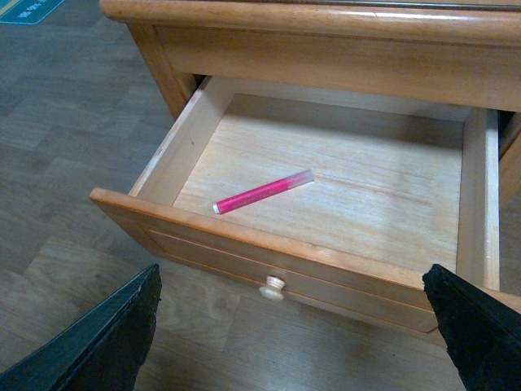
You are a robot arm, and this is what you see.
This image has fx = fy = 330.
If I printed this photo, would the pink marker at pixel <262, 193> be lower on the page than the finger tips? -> no
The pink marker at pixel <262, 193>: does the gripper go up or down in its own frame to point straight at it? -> down
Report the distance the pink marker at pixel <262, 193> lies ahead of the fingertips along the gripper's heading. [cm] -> 27.4
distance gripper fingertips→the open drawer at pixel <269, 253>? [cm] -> 16.7
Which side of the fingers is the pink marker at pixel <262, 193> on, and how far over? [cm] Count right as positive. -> -0.7
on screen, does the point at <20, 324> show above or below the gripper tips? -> below
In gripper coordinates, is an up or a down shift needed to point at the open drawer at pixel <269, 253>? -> down
